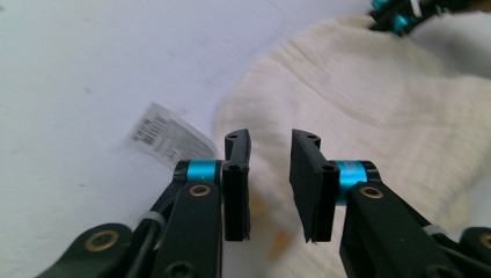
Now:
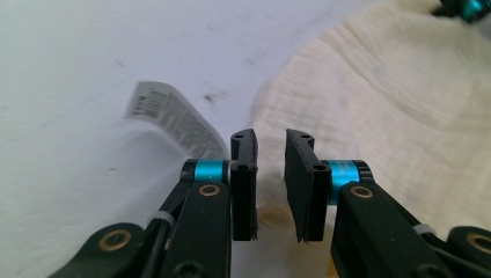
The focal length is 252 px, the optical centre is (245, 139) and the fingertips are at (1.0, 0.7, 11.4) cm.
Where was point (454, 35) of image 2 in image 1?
[391, 45]
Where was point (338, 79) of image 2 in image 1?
[288, 90]
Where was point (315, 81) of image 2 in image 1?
[267, 93]
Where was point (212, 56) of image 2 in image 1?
[173, 78]
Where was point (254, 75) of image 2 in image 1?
[212, 93]
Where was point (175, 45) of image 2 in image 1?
[139, 71]
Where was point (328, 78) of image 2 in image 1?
[279, 90]
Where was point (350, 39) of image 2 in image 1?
[296, 55]
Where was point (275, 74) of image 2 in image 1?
[231, 90]
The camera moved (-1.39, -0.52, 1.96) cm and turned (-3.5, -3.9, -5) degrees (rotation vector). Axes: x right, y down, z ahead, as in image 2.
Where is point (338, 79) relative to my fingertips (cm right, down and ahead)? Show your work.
In image 1: (288, 90)
Lens distortion: small
With the camera's turn undone = (288, 90) rotated by (3.5, 3.9, 5) degrees = (312, 78)
Shift in x = 312 - 338 = -26 px
Pixels from centre = 312 - 245 = 67 px
Depth = (focal length · move right - pixels from centre · move ahead) / shift = (252 · (-1.39) - 67 · 1.96) / (-26) = (-350.28 - 131.32) / (-26) = -481.6 / (-26) = 18.5 cm
Right of the camera = (x - centre x) · depth / focal length = (338 - 245) · 18.5 / 252 = 6.8 cm
Down from the camera = (y - centre y) · depth / focal length = (79 - 139) · 18.5 / 252 = -4.4 cm
From the fingertips = (right, down, depth) - fingertips = (6.8, -4.4, 18.5) - (1.0, 0.7, 11.4) = (5.8, -5.1, 7.1) cm
Would closing now pinch that exact spot? no
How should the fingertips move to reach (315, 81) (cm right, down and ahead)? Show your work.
In image 1: (267, 93)
Lens distortion: small
With the camera's turn undone = (267, 93) rotated by (3.5, 3.9, 5) degrees = (290, 79)
Shift in x = 290 - 315 = -25 px
Pixels from centre = 290 - 245 = 45 px
Depth = (focal length · move right - pixels from centre · move ahead) / shift = (252 · (-1.39) - 45 · 1.96) / (-25) = (-350.28 - 88.2) / (-25) = -438.48 / (-25) = 17.5 cm
Right of the camera = (x - centre x) · depth / focal length = (315 - 245) · 17.5 / 252 = 4.9 cm
Down from the camera = (y - centre y) · depth / focal length = (81 - 139) · 17.5 / 252 = -4.0 cm
From the fingertips = (right, down, depth) - fingertips = (4.9, -4.0, 17.5) - (1.0, 0.7, 11.4) = (3.9, -4.7, 6.1) cm
Would closing now pinch that exact spot? no
